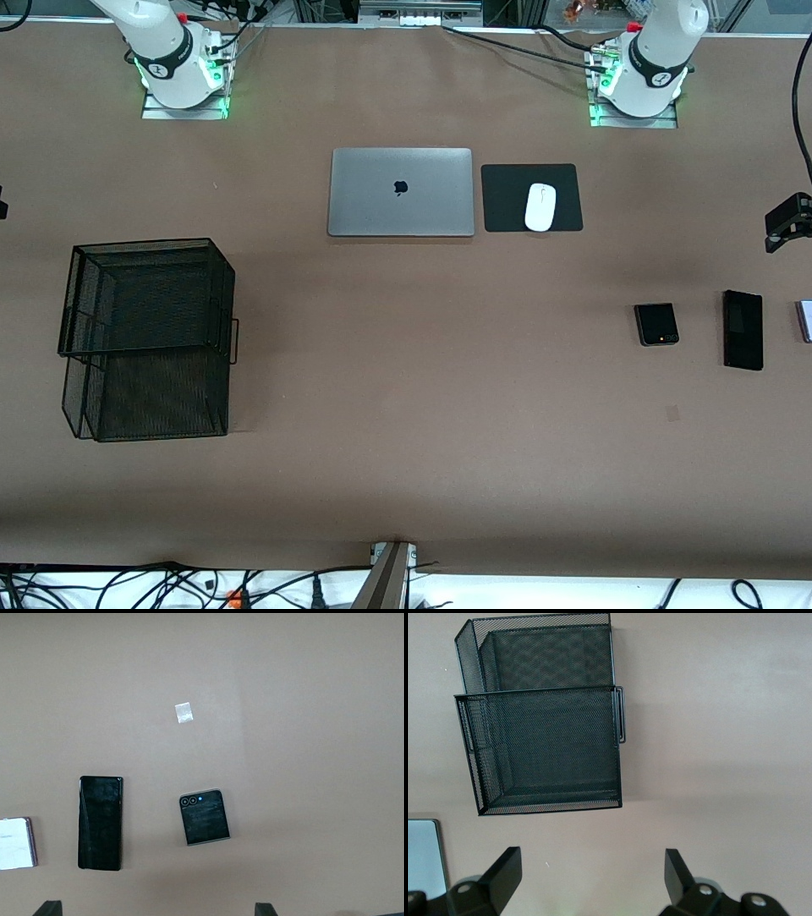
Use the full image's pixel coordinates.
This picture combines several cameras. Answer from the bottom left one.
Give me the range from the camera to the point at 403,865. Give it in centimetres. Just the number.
54.3
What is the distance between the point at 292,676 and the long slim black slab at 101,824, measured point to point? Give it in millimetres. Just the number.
391
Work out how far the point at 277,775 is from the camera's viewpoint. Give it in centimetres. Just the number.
53.8
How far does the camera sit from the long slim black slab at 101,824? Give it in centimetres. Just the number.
52.7
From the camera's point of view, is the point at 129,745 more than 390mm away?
yep
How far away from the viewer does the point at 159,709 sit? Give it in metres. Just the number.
0.532
